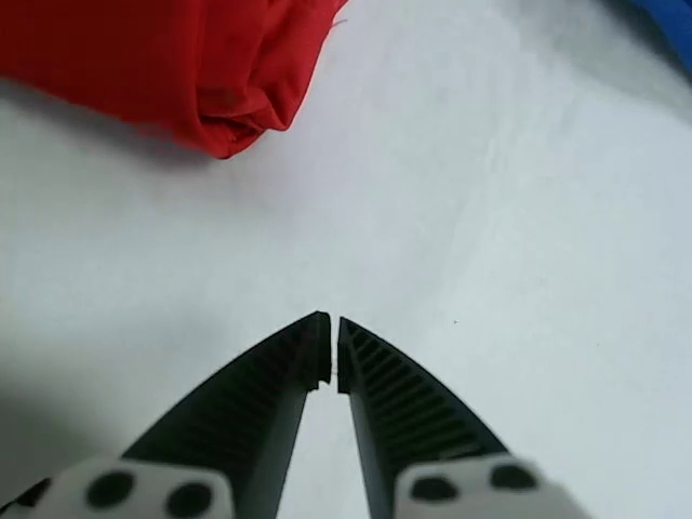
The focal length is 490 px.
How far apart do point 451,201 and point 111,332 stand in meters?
0.13

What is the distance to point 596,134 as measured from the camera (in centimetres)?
17.6

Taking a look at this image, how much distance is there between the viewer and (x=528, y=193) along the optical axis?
7.01 inches

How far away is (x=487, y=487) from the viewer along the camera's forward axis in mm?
72

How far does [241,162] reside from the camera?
0.531 feet

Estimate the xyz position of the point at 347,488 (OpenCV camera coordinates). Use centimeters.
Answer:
(0.3, 9.5, 19.9)

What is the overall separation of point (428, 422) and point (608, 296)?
138 mm

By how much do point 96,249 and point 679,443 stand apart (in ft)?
0.83

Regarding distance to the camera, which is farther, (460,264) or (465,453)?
(460,264)

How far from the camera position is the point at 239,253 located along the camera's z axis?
6.67 inches

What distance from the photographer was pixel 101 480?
73 mm

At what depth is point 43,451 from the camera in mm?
178

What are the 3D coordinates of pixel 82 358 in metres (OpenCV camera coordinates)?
(-0.089, 0.037, 0.171)

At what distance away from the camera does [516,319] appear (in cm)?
19.0

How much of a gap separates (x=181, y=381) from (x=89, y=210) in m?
0.07

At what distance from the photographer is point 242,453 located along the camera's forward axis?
0.08m

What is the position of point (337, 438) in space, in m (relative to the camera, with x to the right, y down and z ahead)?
(-0.001, 0.073, 0.193)

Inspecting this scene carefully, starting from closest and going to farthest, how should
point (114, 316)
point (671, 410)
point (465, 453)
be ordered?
1. point (465, 453)
2. point (114, 316)
3. point (671, 410)

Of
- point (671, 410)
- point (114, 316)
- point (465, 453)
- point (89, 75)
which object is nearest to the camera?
point (465, 453)

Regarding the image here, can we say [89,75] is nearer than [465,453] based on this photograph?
No

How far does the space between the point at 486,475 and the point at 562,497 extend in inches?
0.43

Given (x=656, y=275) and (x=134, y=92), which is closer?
(x=134, y=92)
